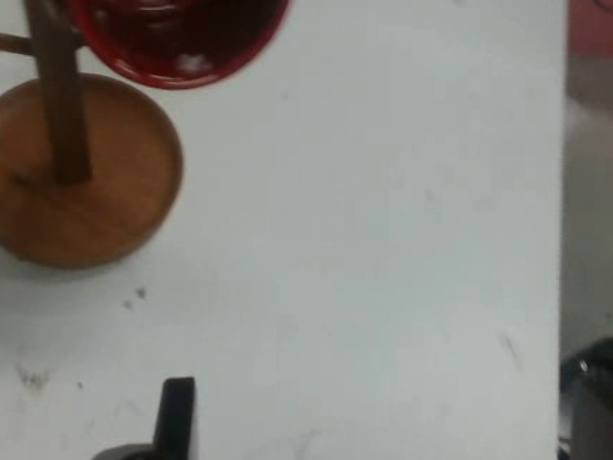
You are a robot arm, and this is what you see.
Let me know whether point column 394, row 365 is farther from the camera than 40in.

no

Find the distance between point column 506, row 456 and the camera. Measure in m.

The camera is 0.532m from point column 506, row 456.

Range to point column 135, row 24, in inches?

The depth is 16.7in.

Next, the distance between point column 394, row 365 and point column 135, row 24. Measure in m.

About 0.267m apart.

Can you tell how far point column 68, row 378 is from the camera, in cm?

Its depth is about 51.5cm.

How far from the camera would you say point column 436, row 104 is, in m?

That's 0.654m.

